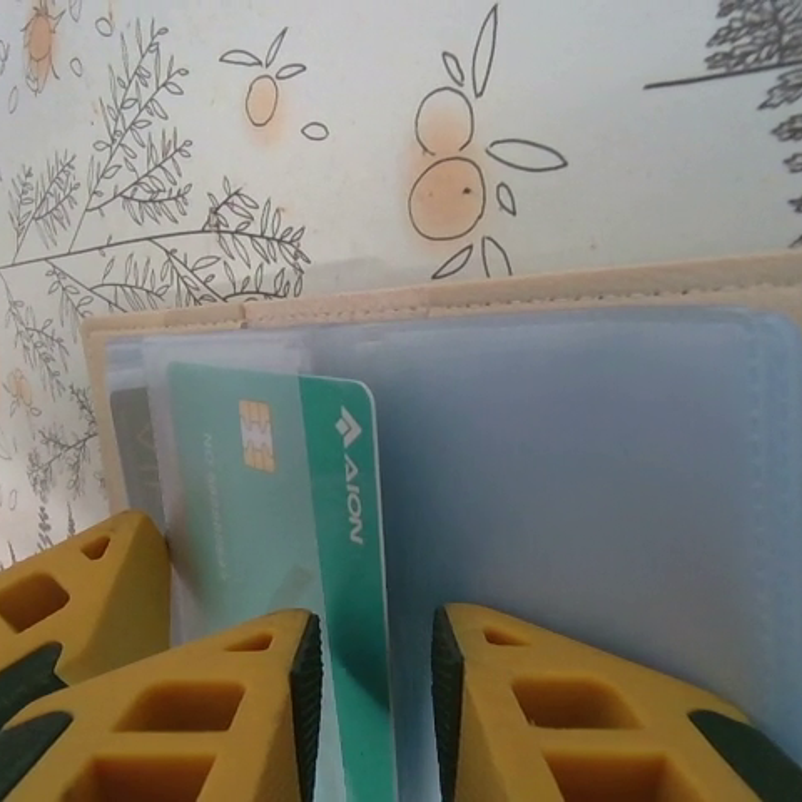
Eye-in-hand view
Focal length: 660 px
wrist view, how much up or down to line the jaws with the green card at pixel (289, 485)? In centimetres, please. Format: JSON Positive means up.
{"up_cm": 1.1}
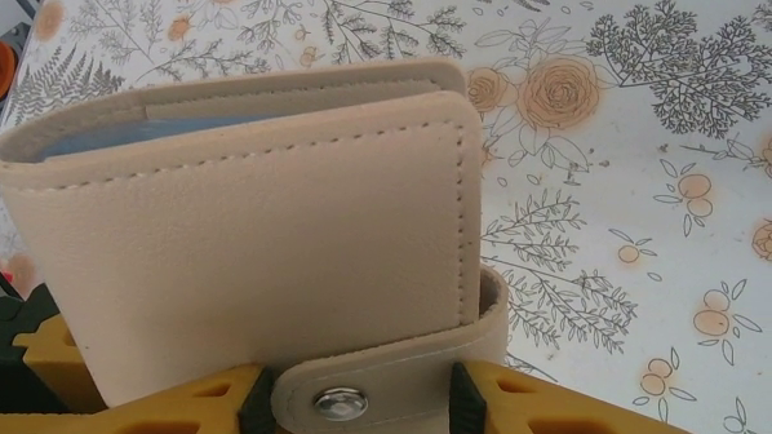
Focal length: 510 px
wrist view, how much up or down to line the jaws with the card holder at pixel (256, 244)? In centimetres, please. Format: JSON Positive means up.
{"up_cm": 3.4}
